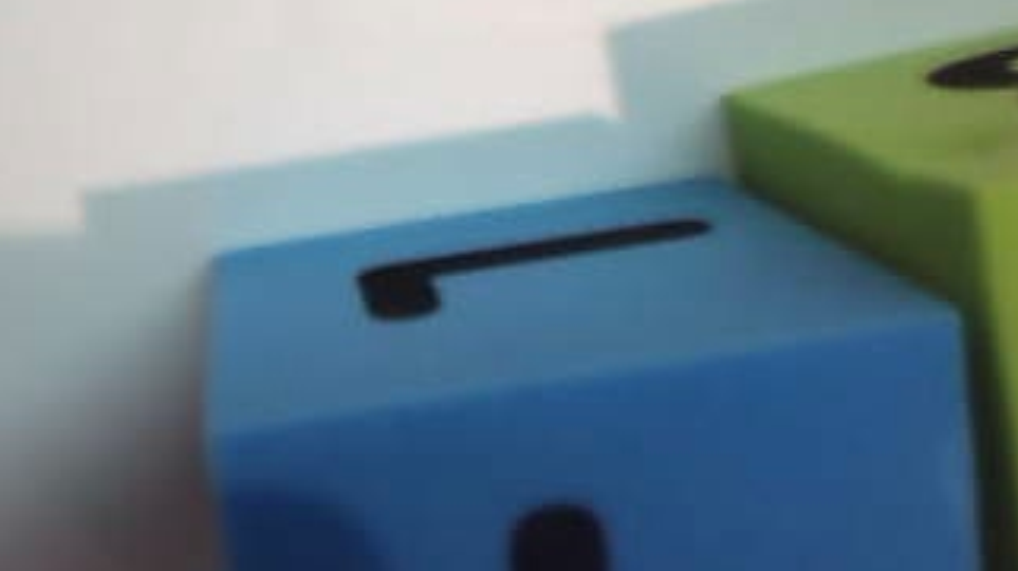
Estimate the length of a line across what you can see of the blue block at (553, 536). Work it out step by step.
Actual span ≈ 4.9 cm
Opposite edges: (228, 557), (972, 511)
Apparent span = sqrt((972 - 228)^2 + (557 - 511)^2) = 745 px
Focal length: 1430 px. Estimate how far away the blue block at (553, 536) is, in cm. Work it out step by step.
Depth = focal length * actual span / apparent span = 1430 * 4.9 / 745 = 9.4 cm
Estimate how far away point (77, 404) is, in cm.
14.6
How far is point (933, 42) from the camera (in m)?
0.145
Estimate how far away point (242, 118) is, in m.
0.143
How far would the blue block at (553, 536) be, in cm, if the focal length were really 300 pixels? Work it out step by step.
Depth = focal length * actual span / apparent span = 300 * 4.9 / 745 = 2.0 cm
